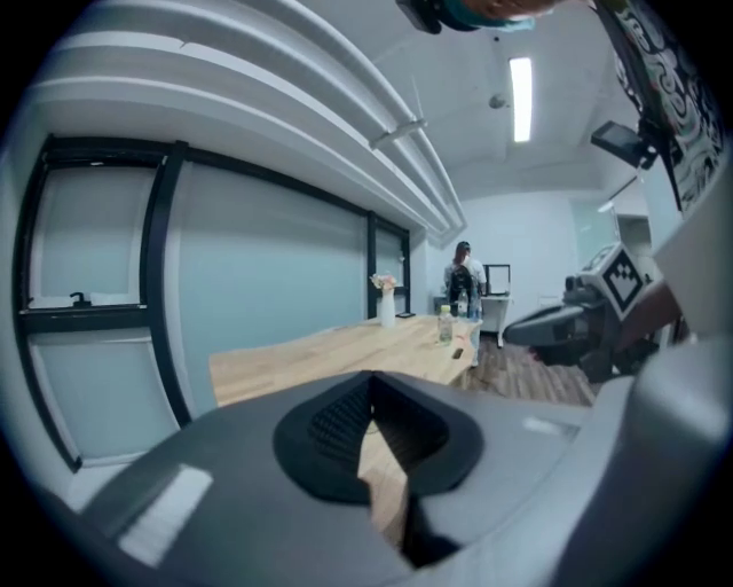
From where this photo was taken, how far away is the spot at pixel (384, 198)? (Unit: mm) 1542
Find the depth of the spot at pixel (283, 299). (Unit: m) 1.156
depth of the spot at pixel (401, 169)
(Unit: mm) 1347
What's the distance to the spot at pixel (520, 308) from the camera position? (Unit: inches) 94.7
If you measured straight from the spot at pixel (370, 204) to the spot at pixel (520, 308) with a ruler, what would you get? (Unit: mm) 2954
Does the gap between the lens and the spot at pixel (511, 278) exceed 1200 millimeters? yes
